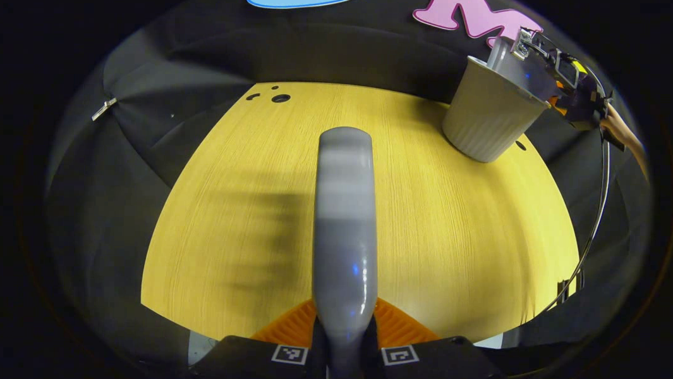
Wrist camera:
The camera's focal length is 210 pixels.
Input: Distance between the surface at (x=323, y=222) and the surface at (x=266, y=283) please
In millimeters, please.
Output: about 204 millimeters
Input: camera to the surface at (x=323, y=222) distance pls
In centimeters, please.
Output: about 11.7 centimeters
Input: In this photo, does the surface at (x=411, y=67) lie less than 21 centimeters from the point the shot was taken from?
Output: no
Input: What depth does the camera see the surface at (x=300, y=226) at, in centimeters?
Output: about 30.0 centimeters
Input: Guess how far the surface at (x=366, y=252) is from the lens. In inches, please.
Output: about 4.3 inches
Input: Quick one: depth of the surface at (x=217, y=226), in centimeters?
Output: about 29.2 centimeters
